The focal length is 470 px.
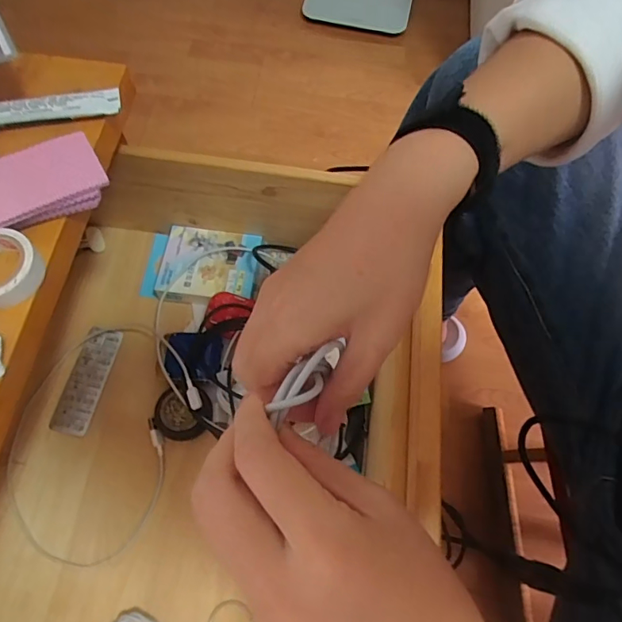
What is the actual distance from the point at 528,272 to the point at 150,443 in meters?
0.40

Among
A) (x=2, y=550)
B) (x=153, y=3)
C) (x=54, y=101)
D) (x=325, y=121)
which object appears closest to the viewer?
(x=54, y=101)

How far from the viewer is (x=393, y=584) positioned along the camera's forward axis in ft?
0.55

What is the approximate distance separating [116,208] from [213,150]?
54.5 cm

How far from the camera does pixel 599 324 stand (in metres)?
0.42

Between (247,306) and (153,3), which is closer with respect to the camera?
(247,306)

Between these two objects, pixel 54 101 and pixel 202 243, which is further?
pixel 202 243

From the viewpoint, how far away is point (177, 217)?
535mm

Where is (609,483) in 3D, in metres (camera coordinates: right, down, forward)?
(0.250, 0.144, 0.396)

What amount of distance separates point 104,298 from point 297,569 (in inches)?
18.24

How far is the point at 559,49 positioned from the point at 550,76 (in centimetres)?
1.7

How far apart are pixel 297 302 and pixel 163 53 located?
3.829 feet

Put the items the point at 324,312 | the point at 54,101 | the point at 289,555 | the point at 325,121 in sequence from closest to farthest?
the point at 289,555, the point at 324,312, the point at 54,101, the point at 325,121

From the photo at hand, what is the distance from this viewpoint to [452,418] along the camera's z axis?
78.3 cm

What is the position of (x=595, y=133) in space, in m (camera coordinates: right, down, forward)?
(0.186, -0.116, 0.302)

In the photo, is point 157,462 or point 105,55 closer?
point 157,462

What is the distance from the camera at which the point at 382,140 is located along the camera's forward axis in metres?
1.02

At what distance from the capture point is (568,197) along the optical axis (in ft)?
1.27

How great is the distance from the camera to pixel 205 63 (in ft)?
3.58

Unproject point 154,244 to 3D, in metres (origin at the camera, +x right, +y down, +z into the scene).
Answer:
(-0.190, -0.081, 0.570)

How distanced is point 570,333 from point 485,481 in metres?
0.40

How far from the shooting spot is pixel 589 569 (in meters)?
0.36

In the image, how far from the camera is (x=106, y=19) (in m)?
1.24
